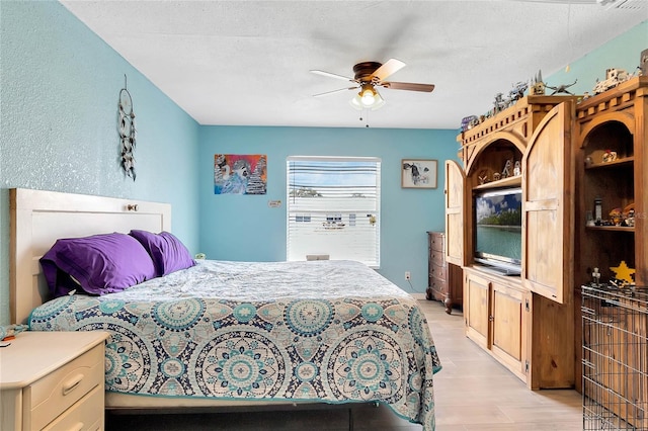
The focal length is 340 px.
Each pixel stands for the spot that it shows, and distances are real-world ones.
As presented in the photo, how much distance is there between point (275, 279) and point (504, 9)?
2.22 metres

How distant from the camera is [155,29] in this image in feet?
7.36

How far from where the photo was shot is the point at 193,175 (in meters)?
4.39

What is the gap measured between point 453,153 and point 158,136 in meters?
3.80

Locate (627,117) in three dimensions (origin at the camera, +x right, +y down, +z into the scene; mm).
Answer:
(1638, -528, 1839)

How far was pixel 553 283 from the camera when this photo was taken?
6.67 ft

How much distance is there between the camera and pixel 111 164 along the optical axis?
2508 mm

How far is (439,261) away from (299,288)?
9.63 ft

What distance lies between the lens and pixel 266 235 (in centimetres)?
471

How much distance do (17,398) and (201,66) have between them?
2.47 meters

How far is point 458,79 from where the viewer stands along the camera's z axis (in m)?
3.04

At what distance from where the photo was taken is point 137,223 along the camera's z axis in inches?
111

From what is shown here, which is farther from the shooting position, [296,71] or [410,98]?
[410,98]

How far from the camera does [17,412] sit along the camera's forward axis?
1114 millimetres

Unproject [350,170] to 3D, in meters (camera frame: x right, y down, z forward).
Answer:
(0.38, -0.64, 4.85)

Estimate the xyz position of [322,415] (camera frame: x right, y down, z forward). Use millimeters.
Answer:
(-9, 1187, 2021)

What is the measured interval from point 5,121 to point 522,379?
3.40 meters

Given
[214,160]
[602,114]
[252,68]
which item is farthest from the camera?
[214,160]

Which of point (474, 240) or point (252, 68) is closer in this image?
point (252, 68)

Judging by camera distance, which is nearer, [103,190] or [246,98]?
[103,190]

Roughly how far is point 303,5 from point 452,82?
5.63 feet

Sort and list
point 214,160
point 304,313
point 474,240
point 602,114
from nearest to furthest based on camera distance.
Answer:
point 304,313
point 602,114
point 474,240
point 214,160

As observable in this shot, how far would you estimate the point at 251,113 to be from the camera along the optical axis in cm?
409
